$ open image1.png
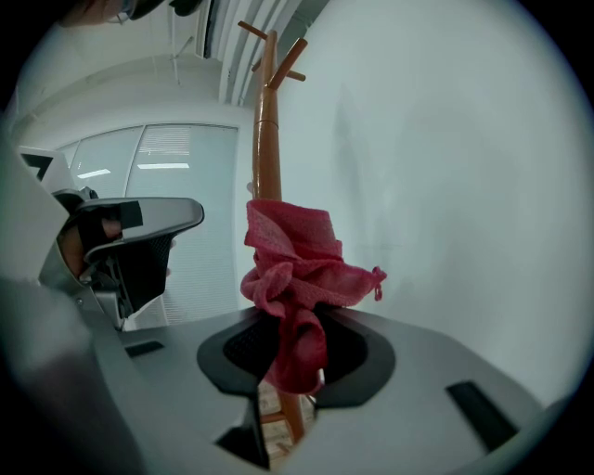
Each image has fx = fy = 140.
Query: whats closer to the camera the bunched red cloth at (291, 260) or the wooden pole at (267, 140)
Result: the bunched red cloth
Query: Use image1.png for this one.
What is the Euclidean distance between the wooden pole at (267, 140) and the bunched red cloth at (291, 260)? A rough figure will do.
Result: 0.13 m
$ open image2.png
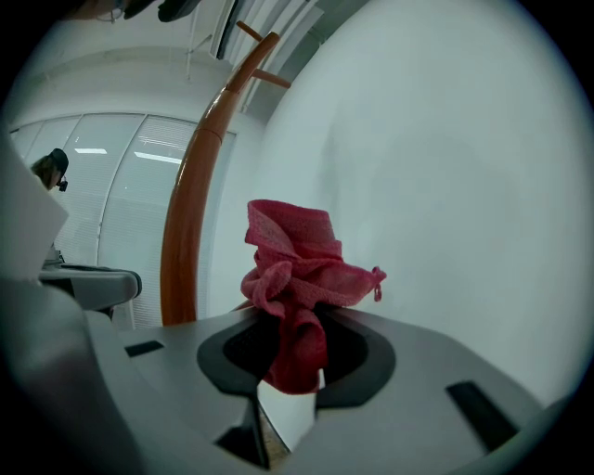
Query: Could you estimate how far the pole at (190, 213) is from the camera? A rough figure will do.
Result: 0.09 m
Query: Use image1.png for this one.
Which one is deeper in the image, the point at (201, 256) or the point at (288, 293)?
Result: the point at (201, 256)
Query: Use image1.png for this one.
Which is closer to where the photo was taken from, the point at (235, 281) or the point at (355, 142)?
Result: the point at (355, 142)
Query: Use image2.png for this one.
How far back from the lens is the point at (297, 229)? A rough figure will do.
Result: 0.10 m
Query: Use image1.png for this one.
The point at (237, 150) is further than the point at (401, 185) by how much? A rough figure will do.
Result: 0.89 m
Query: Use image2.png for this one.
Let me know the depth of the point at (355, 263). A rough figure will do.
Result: 0.26 m
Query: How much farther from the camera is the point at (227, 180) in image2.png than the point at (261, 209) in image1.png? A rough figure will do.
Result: 1.01 m
